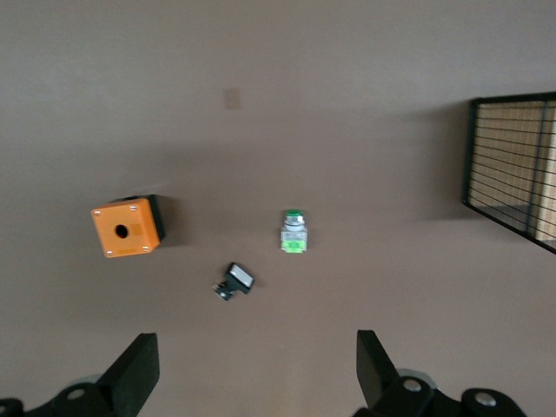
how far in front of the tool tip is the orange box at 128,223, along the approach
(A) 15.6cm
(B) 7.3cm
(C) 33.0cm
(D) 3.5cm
(C)
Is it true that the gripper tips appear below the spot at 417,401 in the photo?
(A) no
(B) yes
(A)
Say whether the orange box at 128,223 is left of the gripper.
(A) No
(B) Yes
(B)
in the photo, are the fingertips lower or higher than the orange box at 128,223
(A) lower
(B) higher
(A)
